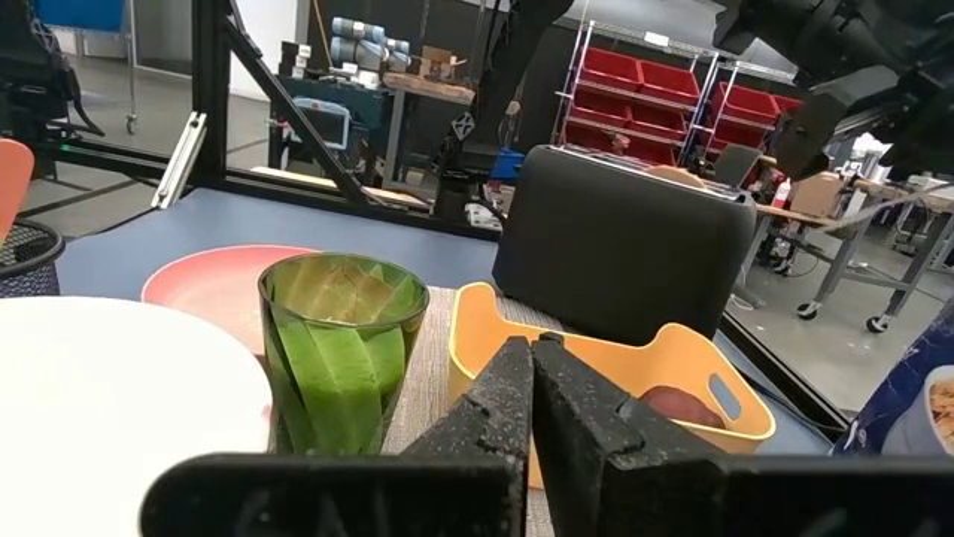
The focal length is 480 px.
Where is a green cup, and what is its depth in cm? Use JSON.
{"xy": [343, 300], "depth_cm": 29.8}
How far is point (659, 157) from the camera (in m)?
3.813
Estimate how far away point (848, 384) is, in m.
2.328
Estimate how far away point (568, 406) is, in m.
0.072
